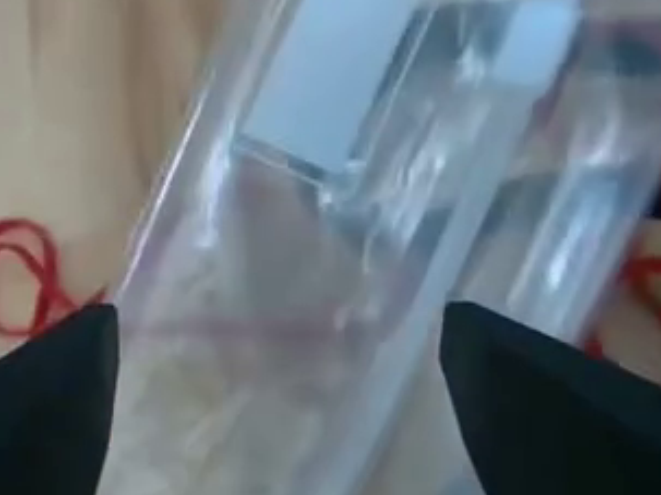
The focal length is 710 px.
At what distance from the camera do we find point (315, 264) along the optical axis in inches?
5.95

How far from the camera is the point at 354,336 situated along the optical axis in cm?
14.6

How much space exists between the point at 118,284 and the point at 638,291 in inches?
4.24

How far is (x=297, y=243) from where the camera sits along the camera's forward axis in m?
0.153

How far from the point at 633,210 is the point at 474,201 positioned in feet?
0.089

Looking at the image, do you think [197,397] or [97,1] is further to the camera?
[97,1]

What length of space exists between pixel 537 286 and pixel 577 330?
0.033 ft

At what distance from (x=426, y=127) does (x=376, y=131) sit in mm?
10

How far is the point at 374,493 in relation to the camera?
13.8 centimetres

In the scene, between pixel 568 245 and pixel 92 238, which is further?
pixel 92 238

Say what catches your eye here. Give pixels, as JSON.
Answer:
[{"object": "clear plastic bag", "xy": [395, 147]}]

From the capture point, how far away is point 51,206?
174 millimetres

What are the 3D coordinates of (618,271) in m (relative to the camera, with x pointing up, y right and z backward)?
(-0.004, 0.050, -0.134)

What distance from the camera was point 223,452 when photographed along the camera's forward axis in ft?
0.486

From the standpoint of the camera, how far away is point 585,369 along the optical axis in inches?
3.39

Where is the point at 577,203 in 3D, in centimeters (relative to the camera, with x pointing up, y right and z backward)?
(0.8, 4.4, -13.7)

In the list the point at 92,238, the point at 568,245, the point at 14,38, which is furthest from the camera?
the point at 14,38

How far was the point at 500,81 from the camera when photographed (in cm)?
14.4
